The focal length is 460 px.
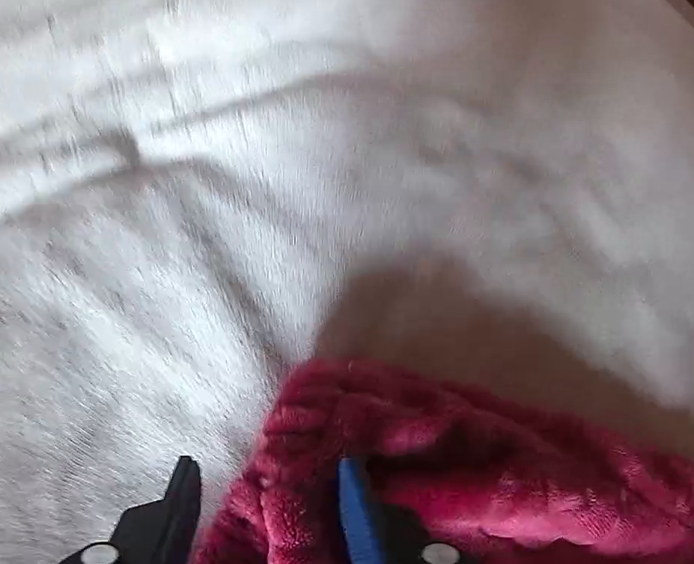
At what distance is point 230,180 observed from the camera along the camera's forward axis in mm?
202

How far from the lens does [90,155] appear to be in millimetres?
193

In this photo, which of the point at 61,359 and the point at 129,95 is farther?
the point at 129,95

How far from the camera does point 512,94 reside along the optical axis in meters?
0.24

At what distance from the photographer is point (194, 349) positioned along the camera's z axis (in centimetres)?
17.6

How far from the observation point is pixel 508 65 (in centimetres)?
23.8

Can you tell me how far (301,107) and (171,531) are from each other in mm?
193

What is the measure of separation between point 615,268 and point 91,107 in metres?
0.28

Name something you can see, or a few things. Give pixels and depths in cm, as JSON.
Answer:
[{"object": "white bed", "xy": [201, 156], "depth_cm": 20.4}, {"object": "pants", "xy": [501, 515], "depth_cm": 13.7}]

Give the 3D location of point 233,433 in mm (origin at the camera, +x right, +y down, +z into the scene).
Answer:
(-43, 58, 167)

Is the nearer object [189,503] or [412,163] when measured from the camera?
[189,503]

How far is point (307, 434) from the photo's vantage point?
0.14m

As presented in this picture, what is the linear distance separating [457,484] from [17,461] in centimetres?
17.0

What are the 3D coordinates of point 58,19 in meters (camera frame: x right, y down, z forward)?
(-0.151, -0.158, 0.194)

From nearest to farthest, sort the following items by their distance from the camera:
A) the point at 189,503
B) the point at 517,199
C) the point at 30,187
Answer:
the point at 189,503, the point at 30,187, the point at 517,199

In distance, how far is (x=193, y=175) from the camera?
20.0cm

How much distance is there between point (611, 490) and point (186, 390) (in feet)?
0.60

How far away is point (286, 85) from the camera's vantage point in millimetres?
216
